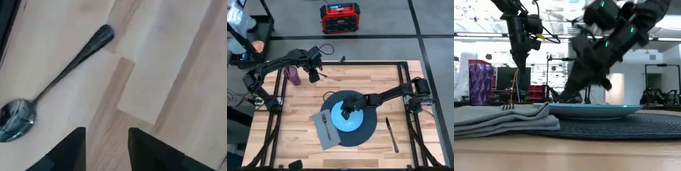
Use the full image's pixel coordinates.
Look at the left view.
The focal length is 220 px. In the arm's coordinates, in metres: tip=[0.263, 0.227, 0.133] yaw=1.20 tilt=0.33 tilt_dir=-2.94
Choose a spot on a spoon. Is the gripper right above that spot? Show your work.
Spoon: pixel (48, 87)
Going straight down, the gripper lands at: (122, 110)
Gap right in the image ≈ -0.077 m
Gap up in the image ≈ 0.024 m
Image right, in the arm's axes = (cos(yaw), sin(yaw)) = (cos(1.20), sin(1.20)) = (0.362, 0.932)
Image up, in the arm's axes = (-sin(yaw), cos(yaw)) = (-0.932, 0.362)
Move = gap right × image right + gap up × image up = -0.077 × (0.362, 0.932) + 0.024 × (-0.932, 0.362) = (-0.050, -0.063) m
New position = tip + move = (0.263, 0.227) + (-0.050, -0.063) = (0.213, 0.164) m
Distance to move = √((-0.050)² + (-0.063)²) = 0.080 m
Lined up (within 0.02 m)? 0.080 ≥ 0.02, so no
